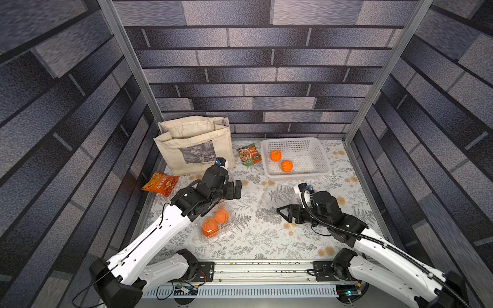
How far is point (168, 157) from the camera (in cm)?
96.7
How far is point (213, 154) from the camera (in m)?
0.99
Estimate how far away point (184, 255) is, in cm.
66.3
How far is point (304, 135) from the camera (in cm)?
126.9
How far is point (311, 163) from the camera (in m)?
1.11
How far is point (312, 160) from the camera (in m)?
1.12
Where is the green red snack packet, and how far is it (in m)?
(249, 156), 1.136 m
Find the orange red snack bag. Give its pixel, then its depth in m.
(162, 184), 0.970 m
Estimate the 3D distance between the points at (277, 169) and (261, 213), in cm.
28.5
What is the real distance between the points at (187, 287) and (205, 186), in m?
0.48
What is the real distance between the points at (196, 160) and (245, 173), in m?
0.28
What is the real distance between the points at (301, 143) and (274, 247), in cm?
59.5
